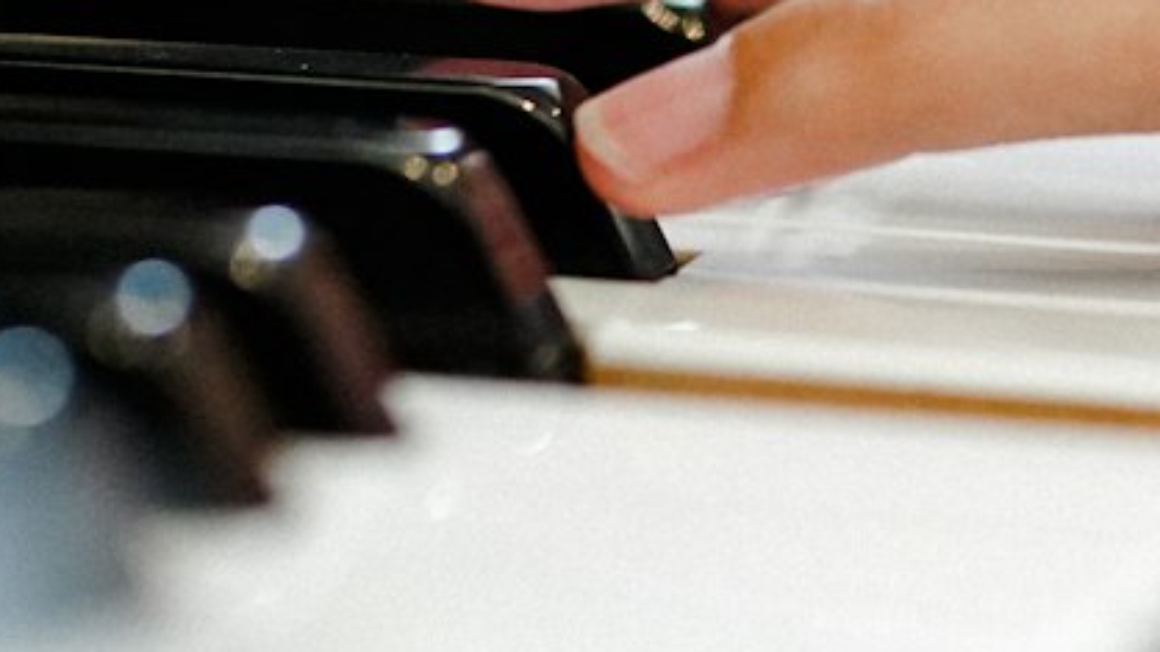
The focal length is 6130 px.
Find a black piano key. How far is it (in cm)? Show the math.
Pixel: (154, 375)
Edge pixels: (34, 276), (270, 475)
Size in the image = √((270 - 34)² + (475 - 276)²) = 309 px
Actual size ≈ 1.5 cm
Depth = focal length · actual size / size in the image = 6130 · 1.5 / 309 = 29.8 cm
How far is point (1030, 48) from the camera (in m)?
0.333
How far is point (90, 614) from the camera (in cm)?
29.3
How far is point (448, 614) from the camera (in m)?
0.300
